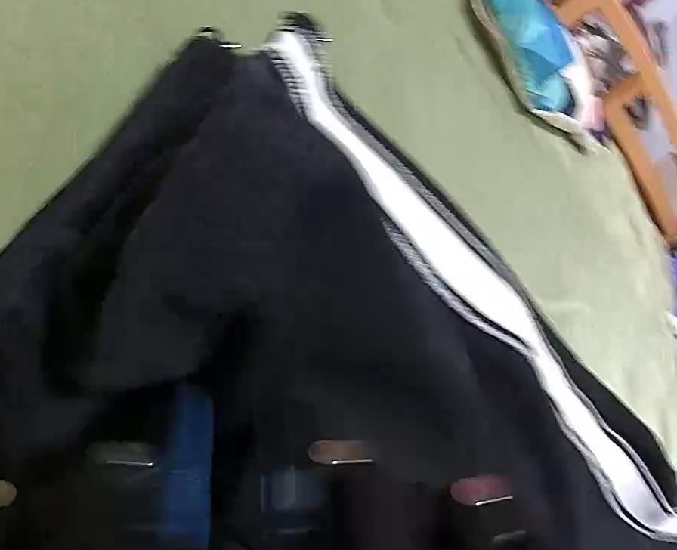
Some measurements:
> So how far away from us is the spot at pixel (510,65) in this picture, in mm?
509 mm.
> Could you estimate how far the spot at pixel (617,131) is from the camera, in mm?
1069 mm.
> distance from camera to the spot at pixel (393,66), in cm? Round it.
29 cm.
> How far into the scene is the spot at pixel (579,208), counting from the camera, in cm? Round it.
54 cm.
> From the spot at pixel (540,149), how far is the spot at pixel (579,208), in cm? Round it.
10 cm.
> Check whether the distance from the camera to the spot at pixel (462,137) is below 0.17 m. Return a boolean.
False
